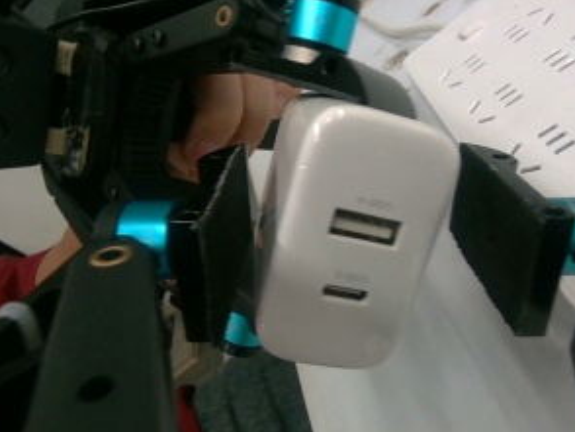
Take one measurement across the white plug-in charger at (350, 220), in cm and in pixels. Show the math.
Actual span ≈ 5.7 cm
Edges: (314, 361), (379, 112)
Apparent span = sqrt((379 - 314)^2 + (361 - 112)^2) = 257 px
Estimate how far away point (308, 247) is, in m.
0.09
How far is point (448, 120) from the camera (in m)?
0.21
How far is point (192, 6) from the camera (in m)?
0.12
